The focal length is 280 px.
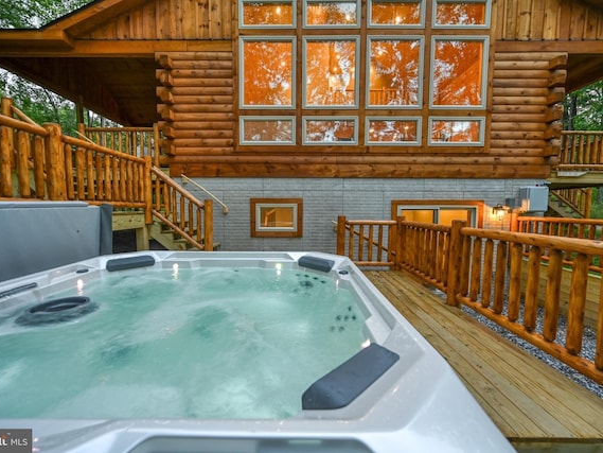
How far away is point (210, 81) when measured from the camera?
16.7ft

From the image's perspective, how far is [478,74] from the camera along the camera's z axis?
508 centimetres

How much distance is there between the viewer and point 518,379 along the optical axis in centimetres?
153

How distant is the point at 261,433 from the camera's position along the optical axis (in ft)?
2.26

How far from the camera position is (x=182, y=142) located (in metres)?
5.16

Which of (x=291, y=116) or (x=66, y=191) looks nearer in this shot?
(x=66, y=191)

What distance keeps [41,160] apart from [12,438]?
3.06 m

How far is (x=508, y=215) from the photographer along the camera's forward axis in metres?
5.23

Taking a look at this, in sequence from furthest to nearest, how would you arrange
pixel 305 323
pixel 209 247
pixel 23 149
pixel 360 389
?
pixel 209 247
pixel 23 149
pixel 305 323
pixel 360 389

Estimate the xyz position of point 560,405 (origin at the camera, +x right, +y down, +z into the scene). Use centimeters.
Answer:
(120, 83, 132)

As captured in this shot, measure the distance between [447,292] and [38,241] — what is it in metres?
3.74

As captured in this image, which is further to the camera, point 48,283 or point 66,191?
point 66,191

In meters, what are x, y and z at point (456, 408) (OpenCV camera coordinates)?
(0.44, 0.52, 0.80)

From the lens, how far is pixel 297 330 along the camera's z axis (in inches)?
75.4

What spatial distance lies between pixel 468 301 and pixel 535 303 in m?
0.71

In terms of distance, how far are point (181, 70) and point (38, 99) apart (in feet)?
45.4

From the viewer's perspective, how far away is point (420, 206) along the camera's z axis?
5243mm

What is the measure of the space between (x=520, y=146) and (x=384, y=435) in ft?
20.5

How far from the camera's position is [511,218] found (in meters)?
5.23

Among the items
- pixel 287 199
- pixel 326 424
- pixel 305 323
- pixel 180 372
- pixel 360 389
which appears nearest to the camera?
pixel 326 424

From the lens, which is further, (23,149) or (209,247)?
(209,247)

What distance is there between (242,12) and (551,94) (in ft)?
18.8

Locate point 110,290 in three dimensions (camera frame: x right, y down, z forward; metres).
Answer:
(-1.71, 0.57, 2.47)
